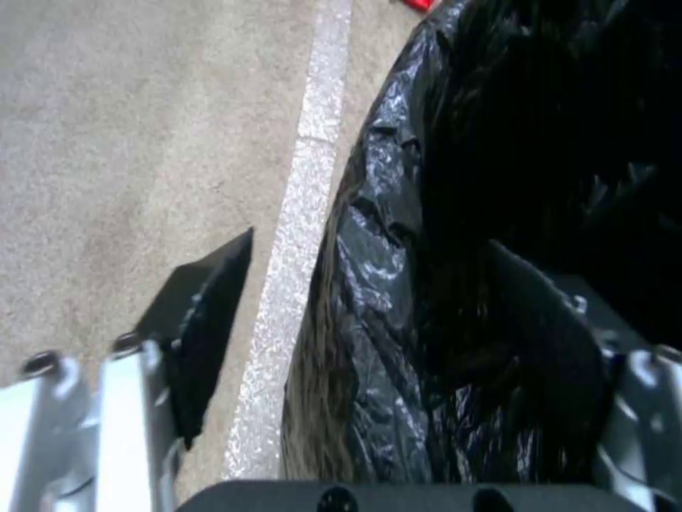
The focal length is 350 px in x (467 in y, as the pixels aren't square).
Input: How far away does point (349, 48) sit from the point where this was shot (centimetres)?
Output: It's roughly 44.2 centimetres from the lens.
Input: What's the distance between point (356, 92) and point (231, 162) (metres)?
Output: It's about 0.163 metres.
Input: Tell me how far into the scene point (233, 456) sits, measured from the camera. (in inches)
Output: Estimated at 11.8 inches.
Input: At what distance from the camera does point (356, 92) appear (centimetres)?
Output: About 42.4 centimetres.
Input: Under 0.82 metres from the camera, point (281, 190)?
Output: Yes.
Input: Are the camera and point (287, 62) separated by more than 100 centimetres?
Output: No.
